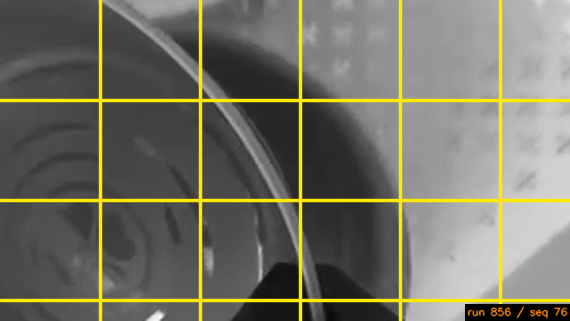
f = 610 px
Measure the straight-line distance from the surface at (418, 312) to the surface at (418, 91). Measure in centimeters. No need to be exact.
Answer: 7 cm
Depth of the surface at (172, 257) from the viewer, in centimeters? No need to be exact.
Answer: 14 cm
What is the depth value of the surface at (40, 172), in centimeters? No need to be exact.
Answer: 14 cm
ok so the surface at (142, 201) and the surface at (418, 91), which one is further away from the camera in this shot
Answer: the surface at (418, 91)
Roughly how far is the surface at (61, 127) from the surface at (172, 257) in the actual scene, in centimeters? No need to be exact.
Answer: 4 cm
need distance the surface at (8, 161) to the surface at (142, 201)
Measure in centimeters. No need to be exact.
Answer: 3 cm
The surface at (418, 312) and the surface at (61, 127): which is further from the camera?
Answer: the surface at (418, 312)
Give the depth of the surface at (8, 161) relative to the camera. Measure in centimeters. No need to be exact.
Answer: 14 cm
